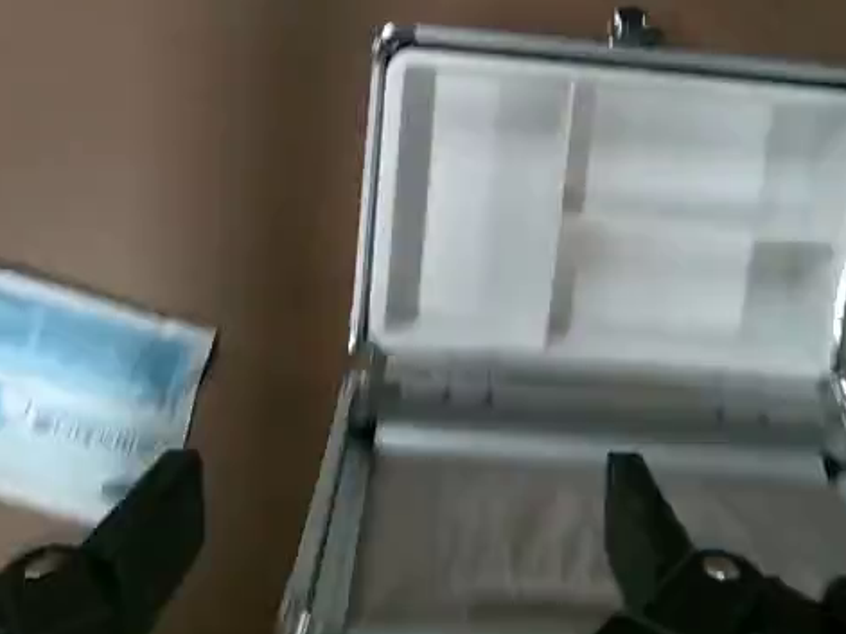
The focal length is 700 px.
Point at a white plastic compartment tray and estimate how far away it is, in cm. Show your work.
Pixel: (611, 216)
Opposite edges: (607, 362), (634, 68)
Apparent size = √((634 - 607)² + (362 - 68)²) = 295 px
Physical size ≈ 14.4 cm
Distance = focal length × physical size / apparent size = 700 × 14.4 / 295 = 34.2 cm
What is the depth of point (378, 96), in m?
0.321
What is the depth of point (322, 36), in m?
0.444
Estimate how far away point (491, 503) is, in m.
0.267
